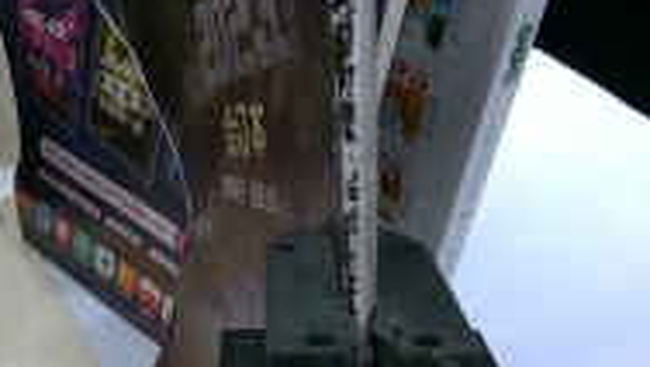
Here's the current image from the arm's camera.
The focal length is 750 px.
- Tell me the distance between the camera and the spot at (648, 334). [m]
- About 0.372 meters
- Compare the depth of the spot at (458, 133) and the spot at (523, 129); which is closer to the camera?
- The spot at (458, 133)
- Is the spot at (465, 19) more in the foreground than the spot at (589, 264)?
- Yes
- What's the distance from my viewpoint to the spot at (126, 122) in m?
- About 0.294 meters
